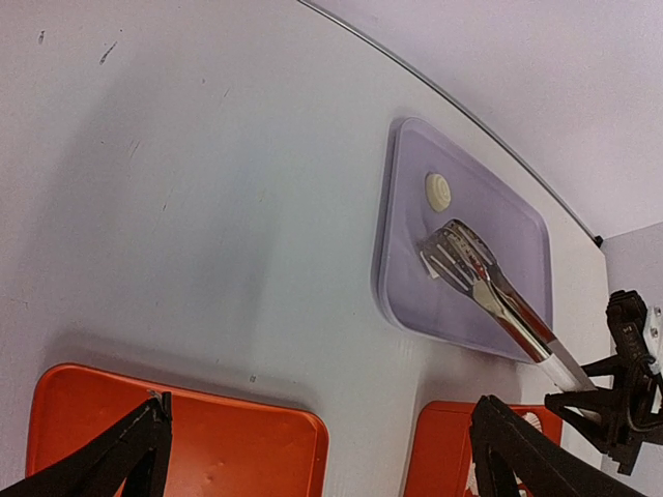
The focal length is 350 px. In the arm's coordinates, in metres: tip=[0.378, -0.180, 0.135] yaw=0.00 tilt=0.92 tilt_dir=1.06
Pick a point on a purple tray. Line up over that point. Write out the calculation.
Purple tray: pixel (414, 290)
Where the gripper would land: (207, 385)
Gap right in the picture: about 0.169 m
Gap up in the picture: about 0.077 m
Picture right, in the arm's axes = (cos(yaw), sin(yaw)) = (cos(0.00), sin(0.00)) = (1.000, 0.000)
Picture up, in the arm's axes = (-sin(yaw), cos(yaw)) = (0.000, 1.000)
Move = gap right * picture right + gap up * picture up = 0.169 * (1.000, 0.000) + 0.077 * (0.000, 1.000) = (0.169, 0.077) m
Target = tip + move = (0.378, -0.180) + (0.169, 0.077) = (0.547, -0.103) m
Length of the move = sqrt(0.169^2 + 0.077^2) = 0.186 m
Lined up before moving (within 0.02 m)? 0.186 >= 0.02, so no
